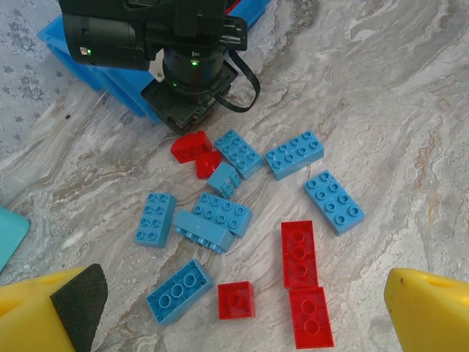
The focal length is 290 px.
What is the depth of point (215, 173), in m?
0.337
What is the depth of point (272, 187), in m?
0.343
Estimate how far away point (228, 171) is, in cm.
33.3
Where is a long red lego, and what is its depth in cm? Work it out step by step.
Pixel: (298, 251)
Endpoints: (296, 222), (301, 287)
Size in pixels = √((301 − 296)² + (287 − 222)²) = 65 px
Physical size ≈ 6.3 cm
Distance = focal length × physical size / size in pixels = 290 × 6.3 / 65 = 28.1 cm
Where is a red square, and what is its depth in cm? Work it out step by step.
Pixel: (235, 295)
Endpoints: (234, 282), (237, 317)
Size in pixels = √((237 − 234)² + (317 − 282)²) = 35 px
Physical size ≈ 3.2 cm
Distance = focal length × physical size / size in pixels = 290 × 3.2 / 35 = 26.5 cm
